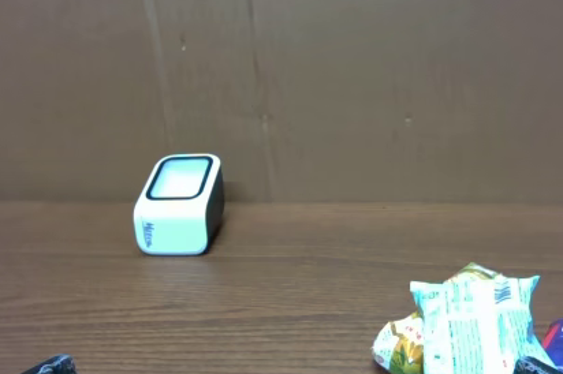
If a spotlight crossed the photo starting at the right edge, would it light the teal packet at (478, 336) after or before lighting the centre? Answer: Before.
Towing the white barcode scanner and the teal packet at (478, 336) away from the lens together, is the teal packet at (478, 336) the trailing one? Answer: Yes.
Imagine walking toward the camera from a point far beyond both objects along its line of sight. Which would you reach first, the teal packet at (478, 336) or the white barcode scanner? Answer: The white barcode scanner.
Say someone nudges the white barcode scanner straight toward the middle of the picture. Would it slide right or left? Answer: Right.
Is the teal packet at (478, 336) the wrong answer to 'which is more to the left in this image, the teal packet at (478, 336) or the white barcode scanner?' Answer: Yes.
